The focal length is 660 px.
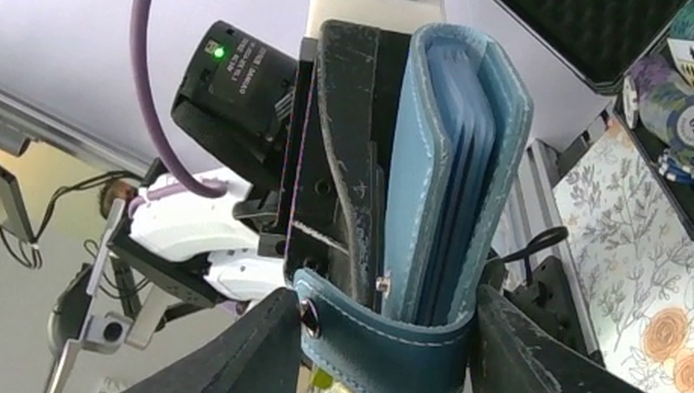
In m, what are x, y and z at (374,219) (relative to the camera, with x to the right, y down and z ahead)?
(0.009, 0.007, 0.203)

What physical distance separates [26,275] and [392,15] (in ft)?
8.13

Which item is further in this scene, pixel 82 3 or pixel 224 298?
pixel 82 3

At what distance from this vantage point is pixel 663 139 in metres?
0.42

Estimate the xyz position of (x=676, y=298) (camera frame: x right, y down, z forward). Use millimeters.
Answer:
(230, 71, 440)

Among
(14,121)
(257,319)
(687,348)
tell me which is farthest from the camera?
(14,121)

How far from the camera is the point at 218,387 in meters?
0.09

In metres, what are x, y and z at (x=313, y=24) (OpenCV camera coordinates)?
(-0.013, -0.068, 0.261)

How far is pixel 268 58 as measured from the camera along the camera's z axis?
0.34 meters

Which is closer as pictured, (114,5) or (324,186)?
(324,186)

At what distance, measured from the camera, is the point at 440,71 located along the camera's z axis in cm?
15.5

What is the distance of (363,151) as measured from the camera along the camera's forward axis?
0.22m

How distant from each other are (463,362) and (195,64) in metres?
0.24

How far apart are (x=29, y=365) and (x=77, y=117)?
168.1 centimetres

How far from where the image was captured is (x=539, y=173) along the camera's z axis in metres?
0.72

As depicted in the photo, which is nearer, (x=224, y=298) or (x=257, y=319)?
(x=257, y=319)

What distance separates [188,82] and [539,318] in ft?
1.13

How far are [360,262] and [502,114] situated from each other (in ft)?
0.25

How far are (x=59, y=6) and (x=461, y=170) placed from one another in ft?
2.39

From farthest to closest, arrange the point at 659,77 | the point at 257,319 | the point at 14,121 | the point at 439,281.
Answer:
the point at 14,121 > the point at 659,77 > the point at 439,281 > the point at 257,319

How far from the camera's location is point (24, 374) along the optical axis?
2168 millimetres

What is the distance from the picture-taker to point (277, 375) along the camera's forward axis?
117mm

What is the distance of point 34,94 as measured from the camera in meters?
0.81
